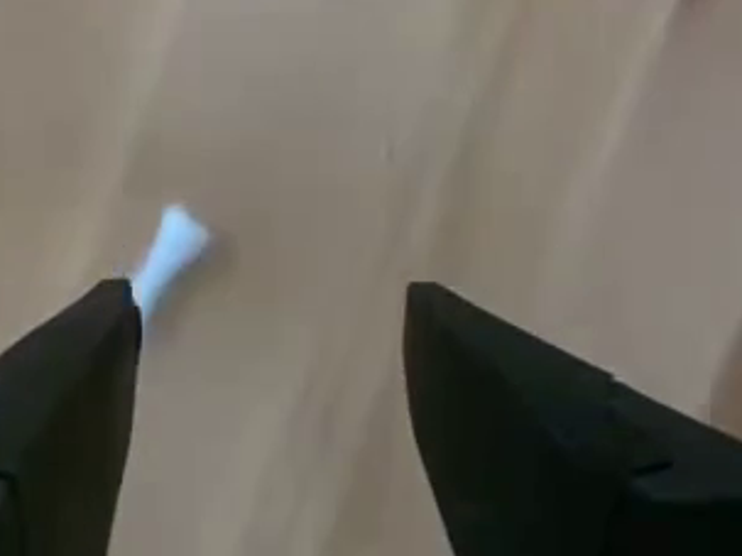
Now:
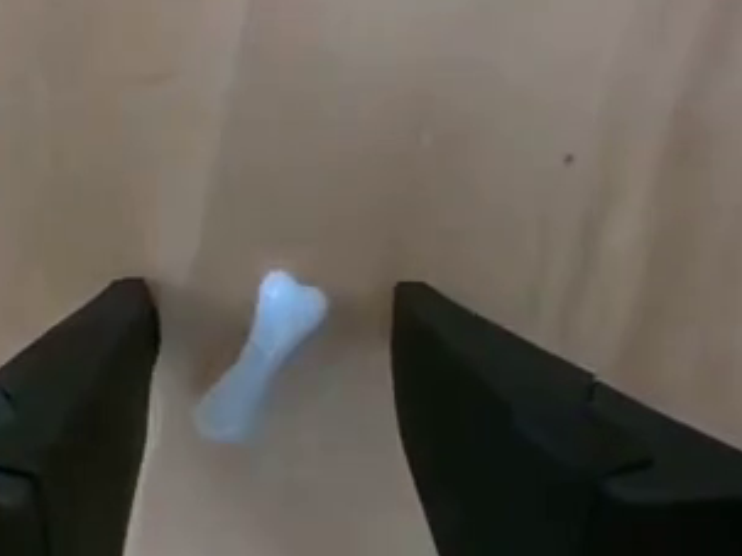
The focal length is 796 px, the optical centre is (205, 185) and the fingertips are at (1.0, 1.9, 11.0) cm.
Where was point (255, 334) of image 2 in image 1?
[156, 254]
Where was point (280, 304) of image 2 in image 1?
[176, 234]
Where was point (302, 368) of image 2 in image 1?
[189, 287]
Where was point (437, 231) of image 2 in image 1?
[290, 193]
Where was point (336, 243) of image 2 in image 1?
[218, 190]
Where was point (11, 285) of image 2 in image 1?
out of view
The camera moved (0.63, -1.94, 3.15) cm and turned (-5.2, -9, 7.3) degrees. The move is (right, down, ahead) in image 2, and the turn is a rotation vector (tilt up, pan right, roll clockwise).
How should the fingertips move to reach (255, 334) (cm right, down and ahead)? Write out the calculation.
Match in image 1: (156, 254)
Lens distortion: small
With the camera's turn undone = (156, 254) rotated by (5.2, 9, -7.3) degrees = (286, 179)
Parallax in y = 179 - 334 = -155 px
Pixels from centre = 179 - 185 = -6 px
Depth = (focal length · move down - pixels from centre · move ahead) / parallax = (796 · (-1.94) - (-6) · 3.15) / (-155) = (-1544.24 - (-18.9)) / (-155) = -1525.34 / (-155) = 9.8 cm
Right of the camera = (x - centre x) · depth / focal length = (255 - 205) · 9.8 / 796 = 0.6 cm
Down from the camera = (y - centre y) · depth / focal length = (334 - 185) · 9.8 / 796 = 1.8 cm
Offset = (right, down, depth) - fingertips = (0.6, 1.8, 9.8) - (1.0, 1.9, 11.0) = (-0.4, -0.1, -1.2) cm
Between the fingers? yes
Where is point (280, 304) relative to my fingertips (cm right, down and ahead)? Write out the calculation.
Match in image 1: (176, 234)
Lens distortion: small
With the camera's turn undone = (176, 234) rotated by (5.2, 9, -7.3) degrees = (303, 157)
Parallax in y = 157 - 304 = -147 px
Pixels from centre = 157 - 185 = -28 px
Depth = (focal length · move down - pixels from centre · move ahead) / parallax = (796 · (-1.94) - (-28) · 3.15) / (-147) = (-1544.24 - (-88.2)) / (-147) = -1456.04 / (-147) = 9.9 cm
Right of the camera = (x - centre x) · depth / focal length = (280 - 205) · 9.9 / 796 = 0.9 cm
Down from the camera = (y - centre y) · depth / focal length = (304 - 185) · 9.9 / 796 = 1.5 cm
Offset = (right, down, depth) - fingertips = (0.9, 1.5, 9.9) - (1.0, 1.9, 11.0) = (-0.1, -0.4, -1.1) cm
Between the fingers? yes
